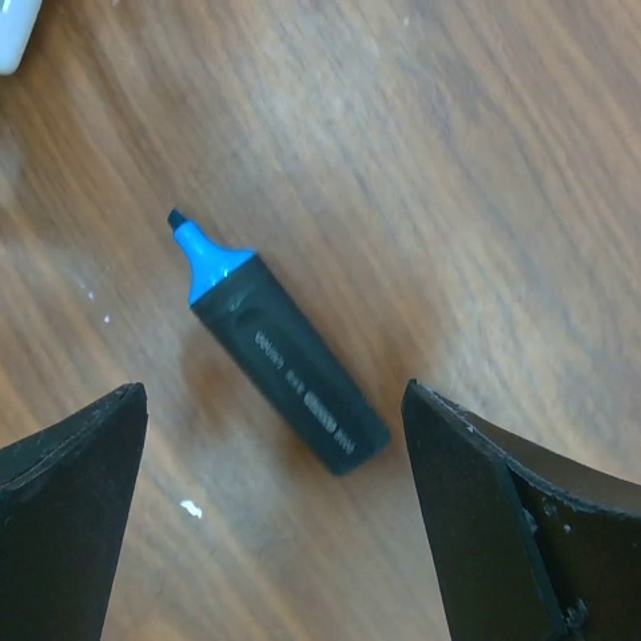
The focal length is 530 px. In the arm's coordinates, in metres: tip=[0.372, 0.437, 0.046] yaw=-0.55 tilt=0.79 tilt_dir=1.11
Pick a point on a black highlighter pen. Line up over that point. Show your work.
Black highlighter pen: pixel (279, 354)
Spot straight below the gripper: (277, 382)
Error right in the picture ≈ 0.000 m
Error up in the picture ≈ 0.009 m
Picture right, in the arm's axes = (cos(yaw), sin(yaw)) = (cos(-0.55), sin(-0.55)) = (0.853, -0.523)
Picture up, in the arm's axes = (-sin(yaw), cos(yaw)) = (0.523, 0.853)
Move = error right × picture right + error up × picture up = 0.000 × (0.853, -0.523) + 0.009 × (0.523, 0.853) = (0.005, 0.008) m
Target = tip + move = (0.372, 0.437) + (0.005, 0.008) = (0.377, 0.445) m
Length of the move = √(0.005² + 0.008²) = 0.009 m
Lined up before moving (within 0.02 m)? 0.009 < 0.02, so yes
